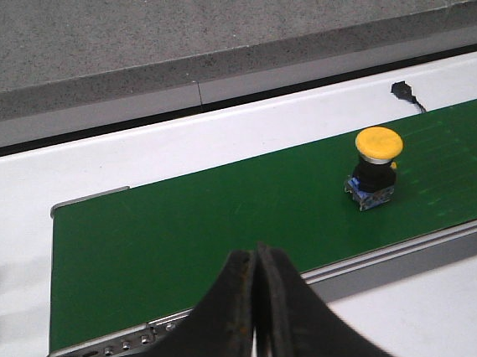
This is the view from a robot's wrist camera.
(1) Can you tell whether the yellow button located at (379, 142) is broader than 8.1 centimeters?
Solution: No.
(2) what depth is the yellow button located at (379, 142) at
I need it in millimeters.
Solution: 333 millimeters.
